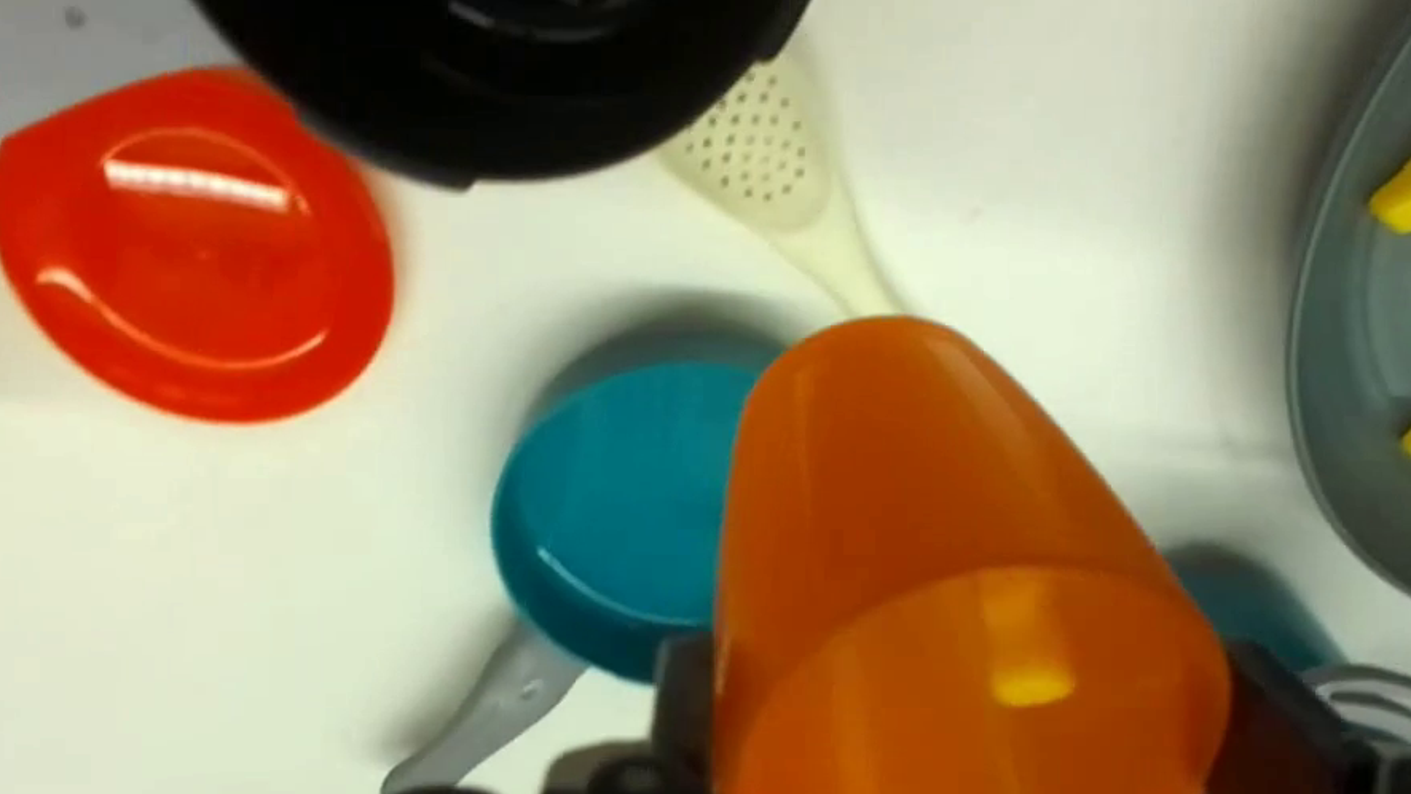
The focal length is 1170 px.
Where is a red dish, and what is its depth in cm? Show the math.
Position in the image: (187, 220)
Opposite edges: (36, 321), (366, 189)
Size in pixels = √((366 − 36)² + (321 − 189)²) = 355 px
Real size ≈ 9.4 cm
Distance = focal length × real size ÷ size in pixels = 1170 × 9.4 ÷ 355 = 31.0 cm
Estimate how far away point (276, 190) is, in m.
0.289
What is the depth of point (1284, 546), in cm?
37.3
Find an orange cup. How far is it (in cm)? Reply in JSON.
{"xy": [973, 680], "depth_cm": 18.0}
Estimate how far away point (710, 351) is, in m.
0.311
